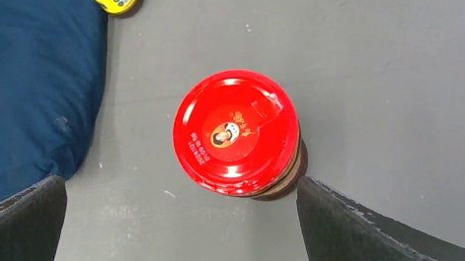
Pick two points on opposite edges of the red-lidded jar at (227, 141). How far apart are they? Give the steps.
Physical size ≈ 6.4 cm
Edges: (177, 155), (298, 122)
Apparent size = sqrt((298 - 177)^2 + (155 - 122)^2) = 125 px
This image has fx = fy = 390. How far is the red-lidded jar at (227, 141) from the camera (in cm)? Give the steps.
Depth = focal length * physical size / apparent size = 390 * 6.4 / 125 = 20.0 cm
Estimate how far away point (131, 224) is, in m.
0.354
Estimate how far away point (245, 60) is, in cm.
34.8
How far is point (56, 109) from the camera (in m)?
0.351
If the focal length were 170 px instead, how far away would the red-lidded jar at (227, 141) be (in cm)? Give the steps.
Depth = focal length * physical size / apparent size = 170 * 6.4 / 125 = 8.7 cm
